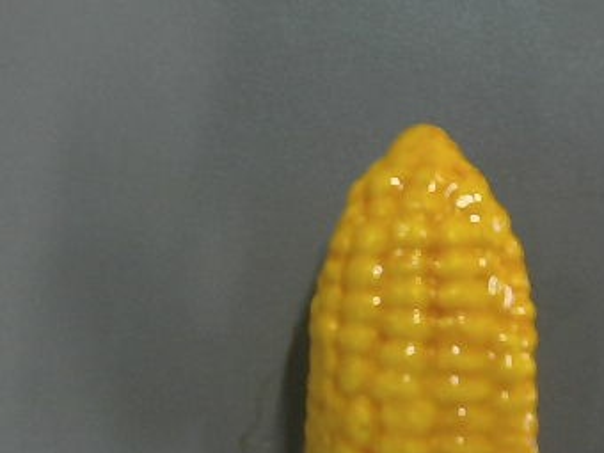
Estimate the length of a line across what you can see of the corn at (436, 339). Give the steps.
Real size ≈ 3.8 cm
Opposite edges: (311, 339), (535, 339)
Size in the image = 535 - 311 = 224 px
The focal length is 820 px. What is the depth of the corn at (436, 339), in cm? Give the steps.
Distance from the camera = focal length · real size / size in the image = 820 · 3.8 / 224 = 13.9 cm
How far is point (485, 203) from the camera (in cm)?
14.3
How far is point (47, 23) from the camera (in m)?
0.178
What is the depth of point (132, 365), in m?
0.170
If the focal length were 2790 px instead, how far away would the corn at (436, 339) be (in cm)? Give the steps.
Distance from the camera = focal length · real size / size in the image = 2790 · 3.8 / 224 = 47.3 cm
